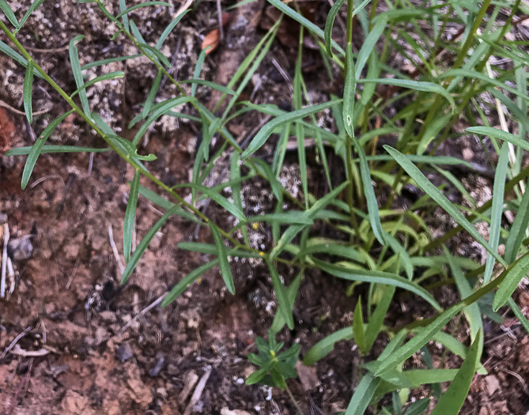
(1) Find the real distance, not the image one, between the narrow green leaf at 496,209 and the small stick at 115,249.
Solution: 16 centimeters
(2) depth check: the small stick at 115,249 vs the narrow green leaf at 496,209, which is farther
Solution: The small stick
